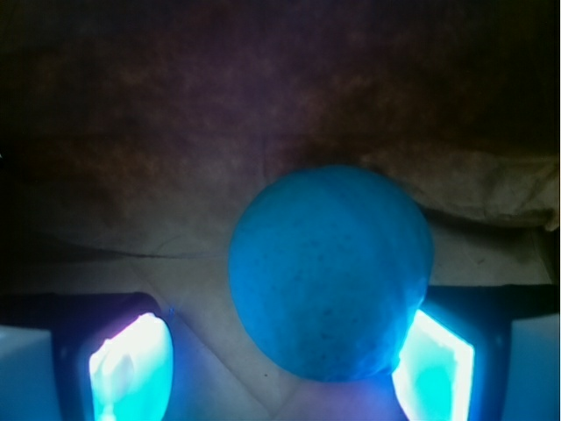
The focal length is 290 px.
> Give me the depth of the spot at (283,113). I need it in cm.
The spot at (283,113) is at a depth of 6.6 centimeters.
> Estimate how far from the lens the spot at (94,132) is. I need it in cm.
The z-distance from the camera to the spot at (94,132) is 6.6 centimeters.
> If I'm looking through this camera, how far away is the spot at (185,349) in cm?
The range from the camera to the spot at (185,349) is 6.6 centimeters.
